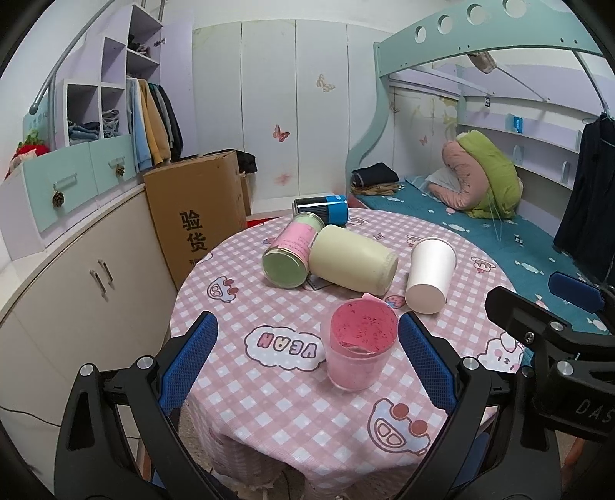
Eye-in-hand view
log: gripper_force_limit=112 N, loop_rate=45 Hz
Input: Point column 151, row 322 further away than the point located at column 359, row 346? Yes or no?
Output: Yes.
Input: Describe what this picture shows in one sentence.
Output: A robot gripper with blue pads faces a round table with a pink checked cloth holding several cups and containers, in a bedroom with a bed, shelves and hanging clothes.
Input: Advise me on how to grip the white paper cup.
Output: Gently, by its sides, without crushing it.
Input: For this photo, is point column 213, row 93 or the pink-labelled jar located at column 290, row 250 closer to the camera?
Output: The pink-labelled jar located at column 290, row 250.
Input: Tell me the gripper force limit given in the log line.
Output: The gripper force limit is 112 N.
